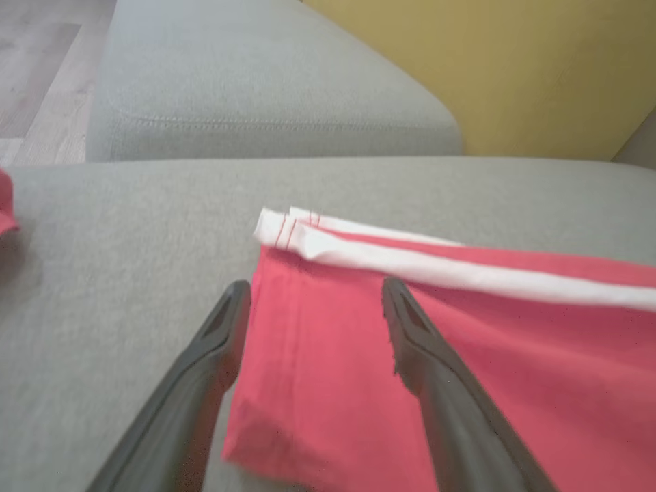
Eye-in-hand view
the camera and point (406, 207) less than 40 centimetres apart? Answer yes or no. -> yes
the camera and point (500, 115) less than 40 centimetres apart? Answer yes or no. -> no
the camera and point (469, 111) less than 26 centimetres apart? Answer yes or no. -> no
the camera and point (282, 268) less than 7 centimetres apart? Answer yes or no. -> no
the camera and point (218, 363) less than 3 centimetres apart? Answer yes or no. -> no
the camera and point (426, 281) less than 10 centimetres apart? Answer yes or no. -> no
